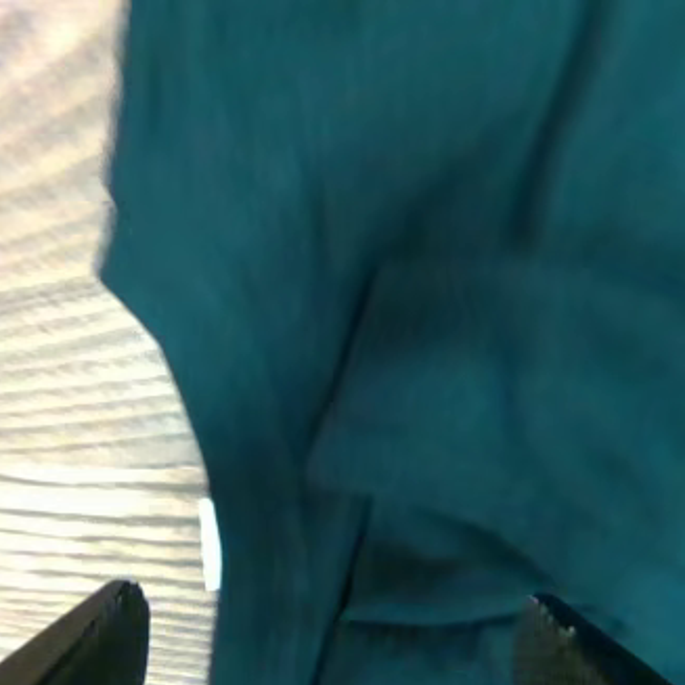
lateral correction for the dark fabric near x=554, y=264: right by 5.2 centimeters
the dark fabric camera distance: 15.9 centimeters
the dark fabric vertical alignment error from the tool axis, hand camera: up by 2.6 centimeters
